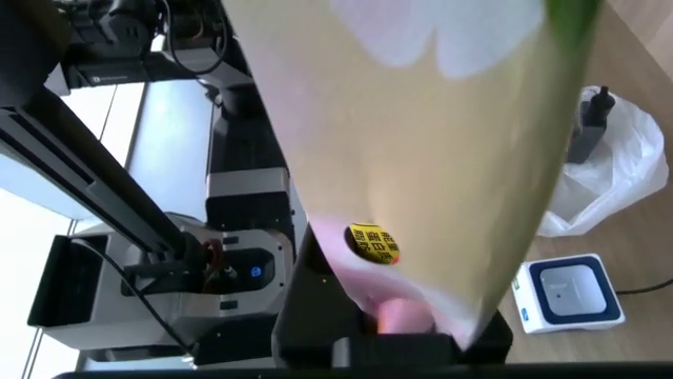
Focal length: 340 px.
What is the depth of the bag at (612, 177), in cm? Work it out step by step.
Physical size ≈ 20.9 cm
Endpoints: (575, 235), (652, 118)
Size in pixels = √((652 − 575)² + (235 − 118)²) = 140 px
Distance from the camera = focal length × physical size ÷ size in pixels = 340 × 20.9 ÷ 140 = 50.8 cm
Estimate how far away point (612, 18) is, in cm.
74.0
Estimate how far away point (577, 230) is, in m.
0.527
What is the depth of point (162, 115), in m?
2.508
